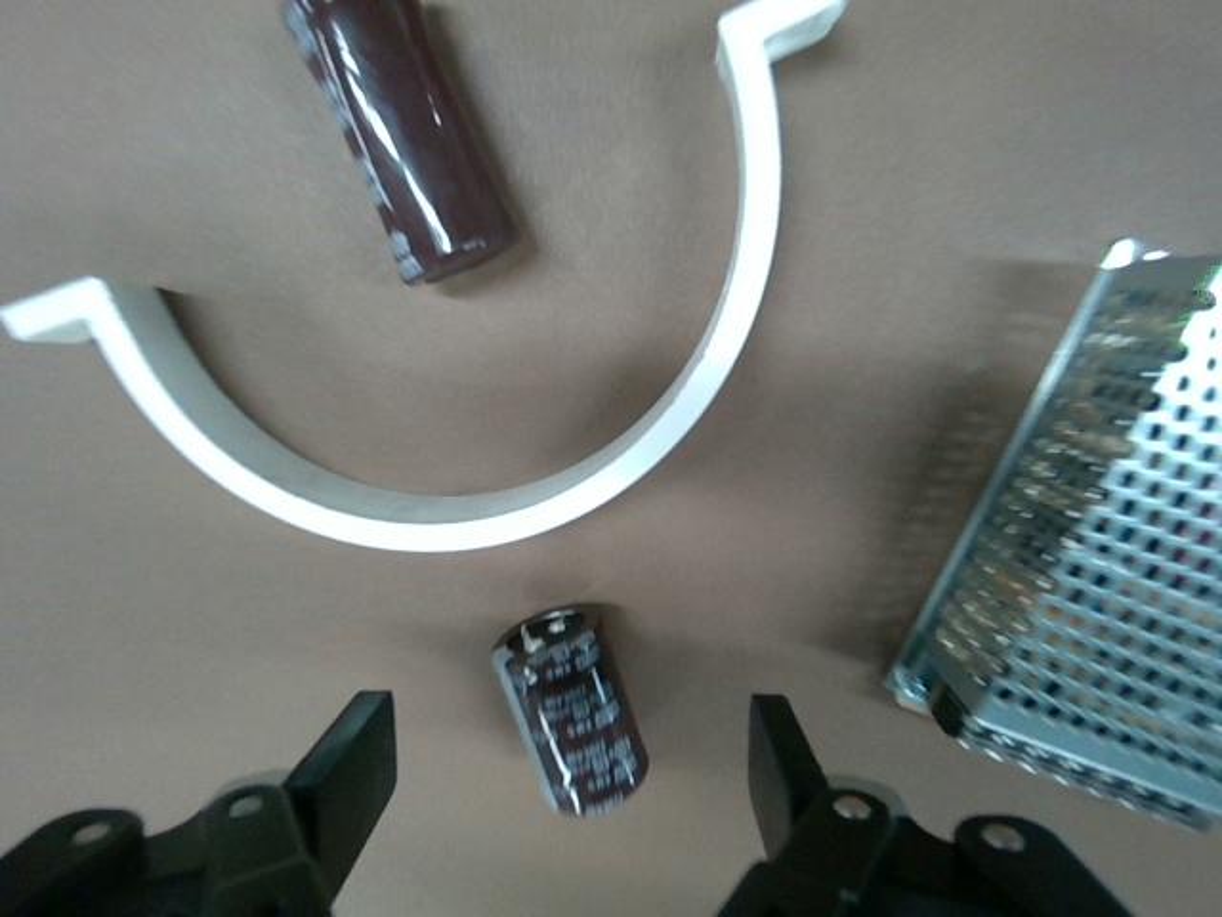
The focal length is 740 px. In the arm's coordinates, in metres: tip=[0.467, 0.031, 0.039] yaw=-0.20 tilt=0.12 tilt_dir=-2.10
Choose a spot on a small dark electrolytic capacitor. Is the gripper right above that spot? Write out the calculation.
Small dark electrolytic capacitor: at (573, 711)
Spot straight below the gripper: (579, 695)
Gap right in the image ≈ -0.002 m
Gap up in the image ≈ -0.005 m
Image right, in the arm's axes = (cos(yaw), sin(yaw)) = (cos(-0.20), sin(-0.20)) = (0.980, -0.199)
Image up, in the arm's axes = (-sin(yaw), cos(yaw)) = (0.199, 0.980)
Move = gap right * image right + gap up * image up = -0.002 * (0.980, -0.199) + (-0.005) * (0.199, 0.980) = (-0.003, -0.005) m
Goal = tip + move = (0.467, 0.031) + (-0.003, -0.005) = (0.464, 0.026) m
Distance to move = sqrt((-0.003)^2 + (-0.005)^2) = 0.006 m
Lined up (within 0.02 m)? 0.006 < 0.02, so yes
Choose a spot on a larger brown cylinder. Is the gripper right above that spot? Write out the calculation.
Larger brown cylinder: at (401, 136)
Spot straight below the gripper: (579, 695)
Gap right in the image ≈ -0.033 m
Gap up in the image ≈ 0.131 m
Image right, in the arm's axes = (cos(yaw), sin(yaw)) = (cos(-0.20), sin(-0.20)) = (0.980, -0.199)
Image up, in the arm's axes = (-sin(yaw), cos(yaw)) = (0.199, 0.980)
Move = gap right * image right + gap up * image up = -0.033 * (0.980, -0.199) + 0.131 * (0.199, 0.980) = (-0.006, 0.135) m
Goal = tip + move = (0.467, 0.031) + (-0.006, 0.135) = (0.461, 0.166) m
Distance to move = sqrt((-0.006)^2 + 0.135^2) = 0.135 m
Lined up (within 0.02 m)? 0.135 >= 0.02, so no
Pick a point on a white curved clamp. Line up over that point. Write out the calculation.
White curved clamp: at (478, 507)
Spot straight below the gripper: (579, 695)
Gap right in the image ≈ -0.025 m
Gap up in the image ≈ 0.047 m
Image right, in the arm's axes = (cos(yaw), sin(yaw)) = (cos(-0.20), sin(-0.20)) = (0.980, -0.199)
Image up, in the arm's axes = (-sin(yaw), cos(yaw)) = (0.199, 0.980)
Move = gap right * image right + gap up * image up = -0.025 * (0.980, -0.199) + 0.047 * (0.199, 0.980) = (-0.015, 0.051) m
Goal = tip + move = (0.467, 0.031) + (-0.015, 0.051) = (0.452, 0.082) m
Distance to move = sqrt((-0.015)^2 + 0.051^2) = 0.053 m
Lined up already (within 0.02 m)? 0.053 >= 0.02, so no
